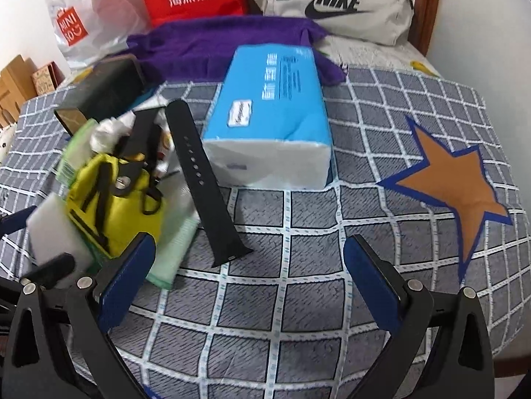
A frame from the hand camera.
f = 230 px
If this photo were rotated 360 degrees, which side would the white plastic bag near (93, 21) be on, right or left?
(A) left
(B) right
A
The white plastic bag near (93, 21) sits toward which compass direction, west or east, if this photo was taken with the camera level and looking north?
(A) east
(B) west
B
